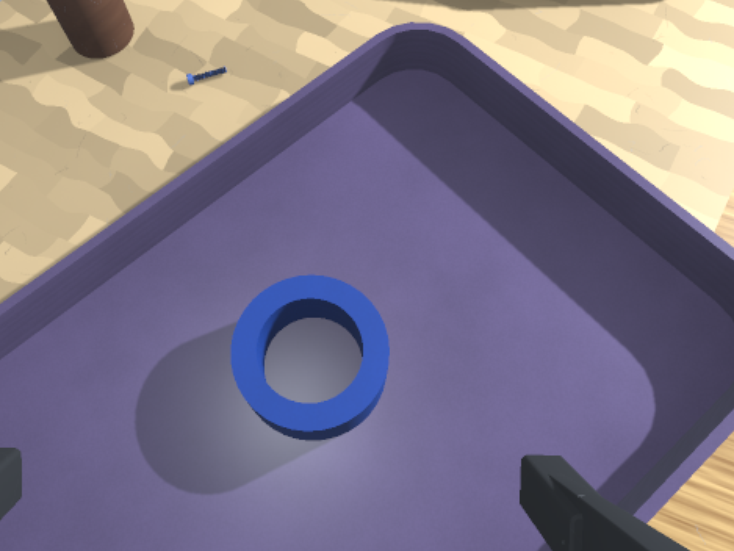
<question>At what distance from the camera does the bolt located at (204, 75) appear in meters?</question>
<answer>Roughly 0.258 metres.</answer>
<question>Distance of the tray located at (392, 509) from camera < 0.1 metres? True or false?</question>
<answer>False.</answer>
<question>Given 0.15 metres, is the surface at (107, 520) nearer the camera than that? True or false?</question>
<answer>False.</answer>
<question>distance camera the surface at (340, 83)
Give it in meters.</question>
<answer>Roughly 0.238 metres.</answer>
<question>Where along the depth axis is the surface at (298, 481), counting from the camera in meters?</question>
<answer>Roughly 0.202 metres.</answer>
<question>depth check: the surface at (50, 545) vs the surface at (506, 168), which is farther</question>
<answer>The surface at (506, 168).</answer>
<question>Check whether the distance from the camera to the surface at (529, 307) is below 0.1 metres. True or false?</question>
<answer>False.</answer>
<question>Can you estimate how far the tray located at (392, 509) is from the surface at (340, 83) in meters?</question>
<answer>Roughly 0.145 metres.</answer>
